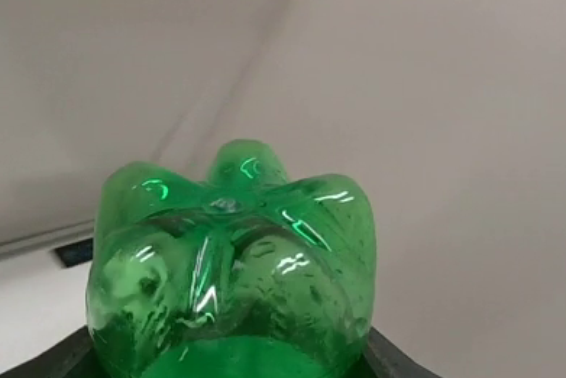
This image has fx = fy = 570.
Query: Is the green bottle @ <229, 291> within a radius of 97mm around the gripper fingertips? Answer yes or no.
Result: yes
